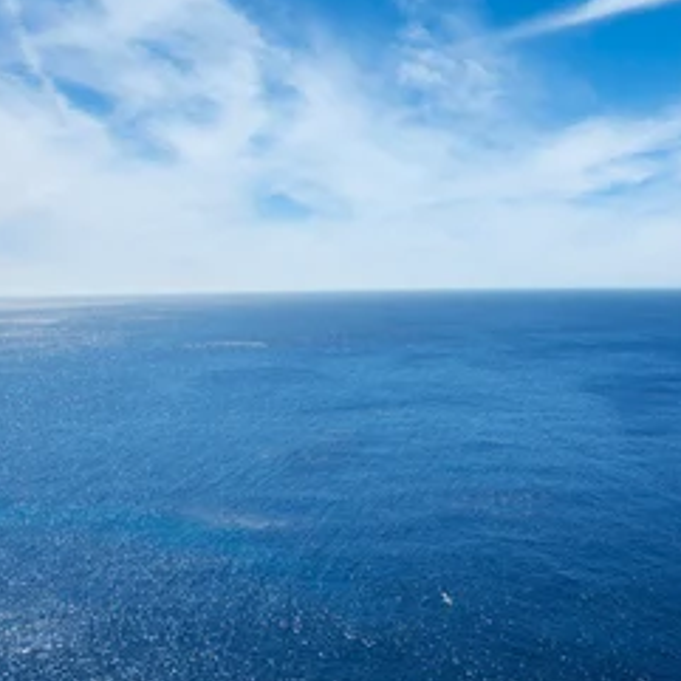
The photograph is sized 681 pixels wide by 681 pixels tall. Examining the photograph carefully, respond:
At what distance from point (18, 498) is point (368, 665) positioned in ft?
127

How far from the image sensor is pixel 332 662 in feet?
117

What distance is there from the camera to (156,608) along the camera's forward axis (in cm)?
4305

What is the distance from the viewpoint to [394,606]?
132ft

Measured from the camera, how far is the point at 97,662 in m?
38.3

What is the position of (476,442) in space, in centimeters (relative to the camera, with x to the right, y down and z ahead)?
(1403, 1114, 7205)

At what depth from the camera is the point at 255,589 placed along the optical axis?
44052 millimetres

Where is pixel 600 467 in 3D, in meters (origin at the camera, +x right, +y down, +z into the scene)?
(22.94, 11.89, 60.93)

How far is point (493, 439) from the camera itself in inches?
2874

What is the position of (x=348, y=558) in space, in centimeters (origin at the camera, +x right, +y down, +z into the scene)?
(101, 1454, 4702)

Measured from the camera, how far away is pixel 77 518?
192 feet

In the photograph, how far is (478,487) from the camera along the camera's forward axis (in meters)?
58.0

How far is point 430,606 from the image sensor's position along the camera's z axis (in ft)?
130

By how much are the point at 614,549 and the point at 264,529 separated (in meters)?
24.0

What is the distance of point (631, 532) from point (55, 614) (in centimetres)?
3493
